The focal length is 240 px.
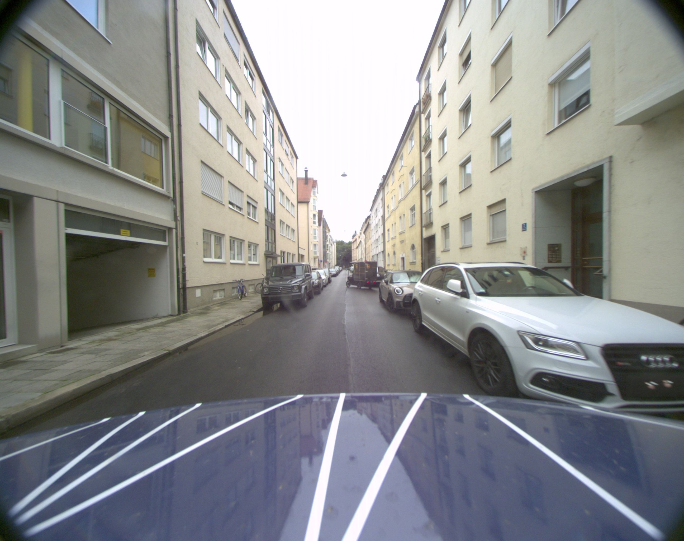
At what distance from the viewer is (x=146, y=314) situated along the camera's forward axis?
311 inches

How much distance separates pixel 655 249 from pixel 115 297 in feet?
45.4

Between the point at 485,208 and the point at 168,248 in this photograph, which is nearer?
the point at 168,248

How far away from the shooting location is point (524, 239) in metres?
7.86

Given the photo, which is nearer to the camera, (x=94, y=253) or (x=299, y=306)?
(x=94, y=253)

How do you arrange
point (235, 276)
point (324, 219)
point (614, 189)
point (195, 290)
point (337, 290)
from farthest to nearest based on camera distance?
point (324, 219)
point (337, 290)
point (235, 276)
point (195, 290)
point (614, 189)

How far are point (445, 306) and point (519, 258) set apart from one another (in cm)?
593

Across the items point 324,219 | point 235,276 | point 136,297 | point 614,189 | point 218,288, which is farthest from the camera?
point 324,219

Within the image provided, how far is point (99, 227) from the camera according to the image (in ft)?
18.8

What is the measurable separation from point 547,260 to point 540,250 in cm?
35

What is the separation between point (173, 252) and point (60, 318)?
348 centimetres

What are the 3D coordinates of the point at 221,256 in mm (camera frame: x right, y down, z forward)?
(-5737, -763, 11324)

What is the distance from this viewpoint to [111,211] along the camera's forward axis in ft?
19.5

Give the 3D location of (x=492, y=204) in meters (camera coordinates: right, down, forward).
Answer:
(5.91, -2.72, 9.54)

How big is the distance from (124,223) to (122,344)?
9.80 ft

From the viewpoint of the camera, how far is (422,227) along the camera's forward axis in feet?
59.2

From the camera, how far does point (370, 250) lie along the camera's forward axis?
2284 inches

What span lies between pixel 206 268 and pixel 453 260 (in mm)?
12114

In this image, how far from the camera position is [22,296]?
4.34 metres

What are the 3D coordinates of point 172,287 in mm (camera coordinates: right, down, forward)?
(-5517, 455, 7753)

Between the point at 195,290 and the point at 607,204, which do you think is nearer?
the point at 607,204

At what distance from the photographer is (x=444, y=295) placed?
441cm

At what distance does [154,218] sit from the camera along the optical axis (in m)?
7.26
